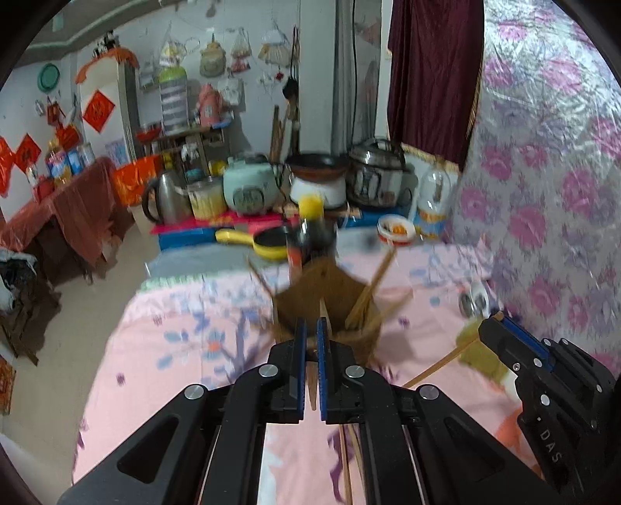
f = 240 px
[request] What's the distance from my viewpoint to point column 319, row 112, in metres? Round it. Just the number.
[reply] 1.82
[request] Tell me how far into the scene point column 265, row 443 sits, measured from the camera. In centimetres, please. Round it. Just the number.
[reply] 27
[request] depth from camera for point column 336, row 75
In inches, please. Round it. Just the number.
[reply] 63
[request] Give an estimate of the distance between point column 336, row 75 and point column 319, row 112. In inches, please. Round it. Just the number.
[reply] 16
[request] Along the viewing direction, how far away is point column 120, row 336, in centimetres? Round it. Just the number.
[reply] 40
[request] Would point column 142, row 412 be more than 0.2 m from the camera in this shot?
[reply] Yes
